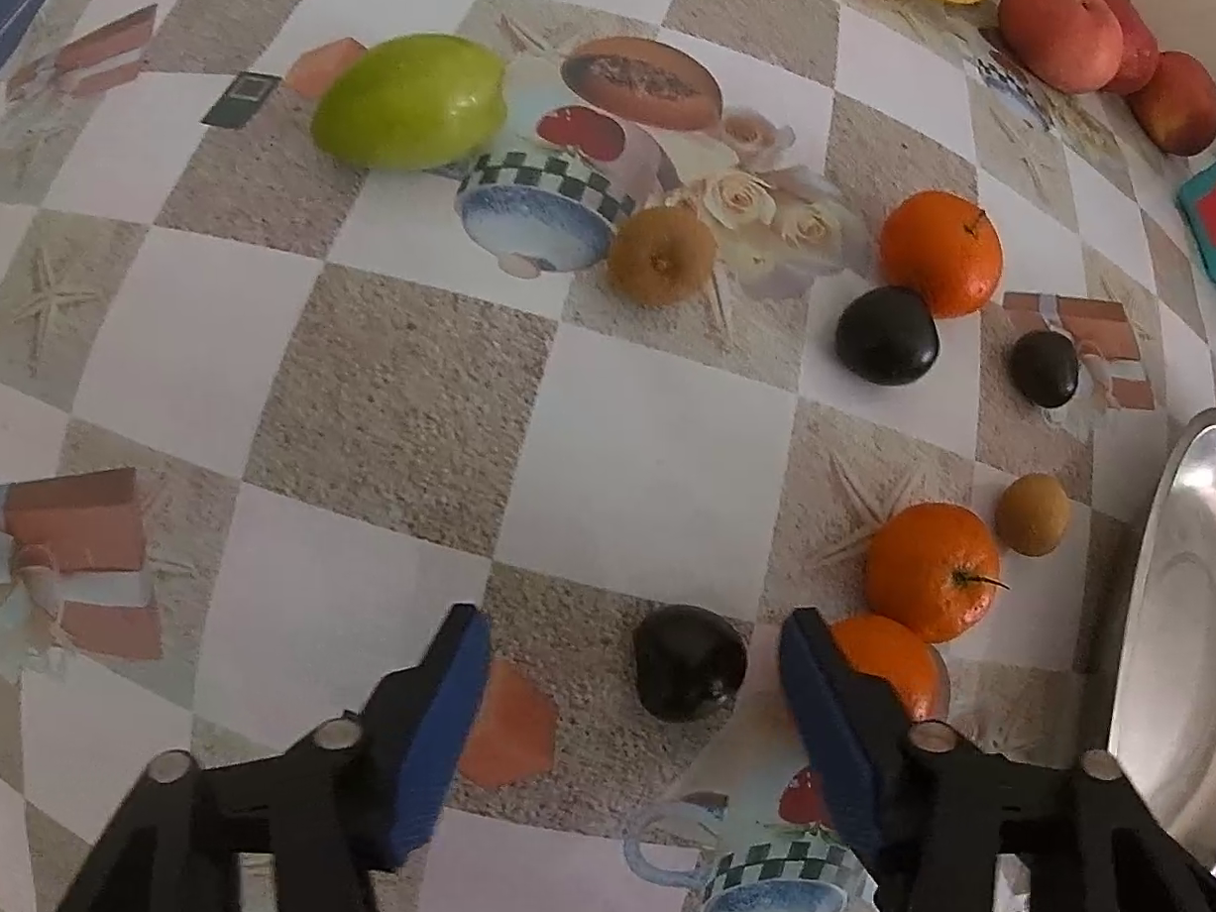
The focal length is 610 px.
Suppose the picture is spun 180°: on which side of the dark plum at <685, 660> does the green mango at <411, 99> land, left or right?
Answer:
right
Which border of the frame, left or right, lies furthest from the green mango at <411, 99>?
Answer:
right
